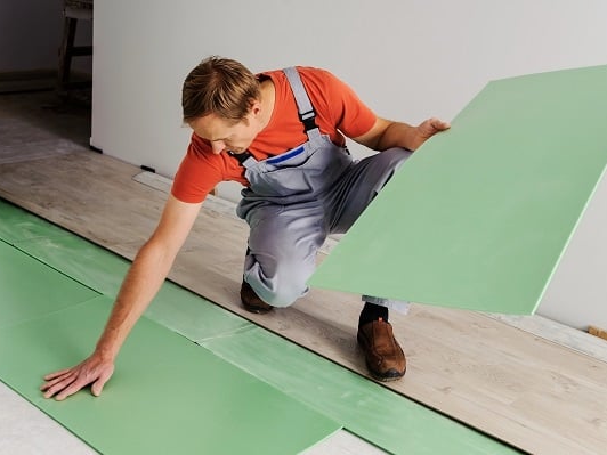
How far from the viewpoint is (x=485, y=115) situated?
2016 mm

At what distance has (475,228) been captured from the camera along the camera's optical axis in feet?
4.74

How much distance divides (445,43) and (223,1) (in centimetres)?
128

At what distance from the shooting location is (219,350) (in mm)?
2527

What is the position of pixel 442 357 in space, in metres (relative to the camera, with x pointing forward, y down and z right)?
(2.62, 0.42, 0.45)

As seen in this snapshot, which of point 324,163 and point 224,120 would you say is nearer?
point 224,120

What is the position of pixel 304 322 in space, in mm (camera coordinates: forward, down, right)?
(2793, 324, 2)

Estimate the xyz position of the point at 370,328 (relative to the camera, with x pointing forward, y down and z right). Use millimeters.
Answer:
(2590, 323, 212)

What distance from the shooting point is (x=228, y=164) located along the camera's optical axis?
2387 mm

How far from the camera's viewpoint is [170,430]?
206 cm

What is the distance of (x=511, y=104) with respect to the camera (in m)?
2.03

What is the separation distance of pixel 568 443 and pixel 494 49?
4.68 feet

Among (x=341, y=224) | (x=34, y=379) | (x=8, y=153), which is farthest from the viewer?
(x=8, y=153)

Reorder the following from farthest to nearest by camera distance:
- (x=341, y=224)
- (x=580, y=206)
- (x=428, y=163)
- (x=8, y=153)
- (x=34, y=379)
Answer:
(x=8, y=153), (x=341, y=224), (x=34, y=379), (x=428, y=163), (x=580, y=206)

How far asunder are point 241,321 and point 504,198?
142 cm

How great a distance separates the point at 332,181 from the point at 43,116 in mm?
3228

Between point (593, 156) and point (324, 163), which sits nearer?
point (593, 156)

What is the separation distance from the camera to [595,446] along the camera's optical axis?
2181mm

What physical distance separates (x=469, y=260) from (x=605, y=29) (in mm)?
1646

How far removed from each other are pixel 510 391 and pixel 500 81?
918mm

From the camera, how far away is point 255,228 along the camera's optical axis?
273 centimetres

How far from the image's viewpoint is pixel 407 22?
316 cm
